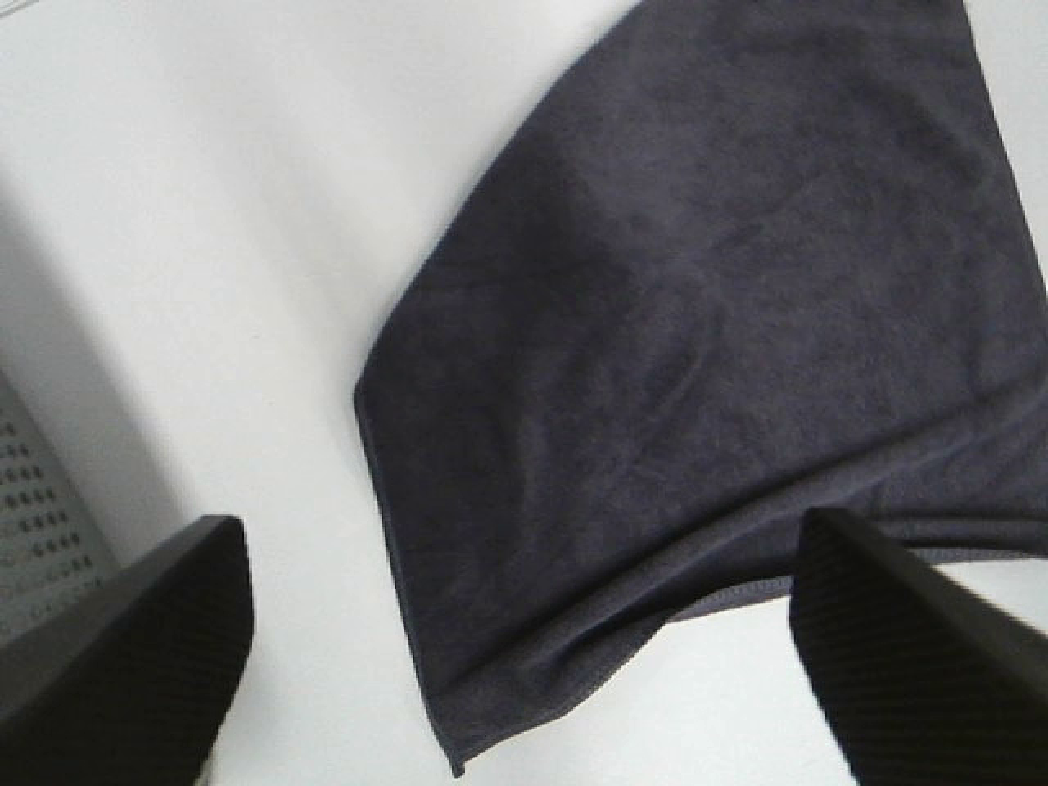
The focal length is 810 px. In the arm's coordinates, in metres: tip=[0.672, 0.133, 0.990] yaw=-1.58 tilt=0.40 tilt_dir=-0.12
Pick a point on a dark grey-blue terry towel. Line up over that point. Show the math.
Dark grey-blue terry towel: pixel (732, 295)
Where the gripper would land: (482, 444)
Error right in the picture ≈ 0.120 m
Error up in the picture ≈ 0.073 m
Picture right, in the arm's axes = (cos(yaw), sin(yaw)) = (cos(-1.58), sin(-1.58)) = (-0.009, -1.000)
Picture up, in the arm's axes = (-sin(yaw), cos(yaw)) = (1.000, -0.009)
Move = error right × picture right + error up × picture up = 0.120 × (-0.009, -1.000) + 0.073 × (1.000, -0.009) = (0.072, -0.121) m
New position = tip + move = (0.672, 0.133) + (0.072, -0.121) = (0.744, 0.012) m
Length of the move = √(0.072² + (-0.121)²) = 0.141 m
Lined up to begin with (within 0.02 m)? 0.141 ≥ 0.02, so no
